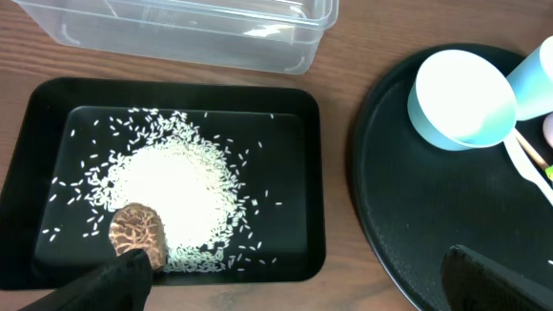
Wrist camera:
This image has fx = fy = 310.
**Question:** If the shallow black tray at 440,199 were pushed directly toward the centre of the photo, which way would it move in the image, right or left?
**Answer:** Left.

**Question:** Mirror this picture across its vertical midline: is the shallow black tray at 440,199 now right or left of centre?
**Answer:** Left.

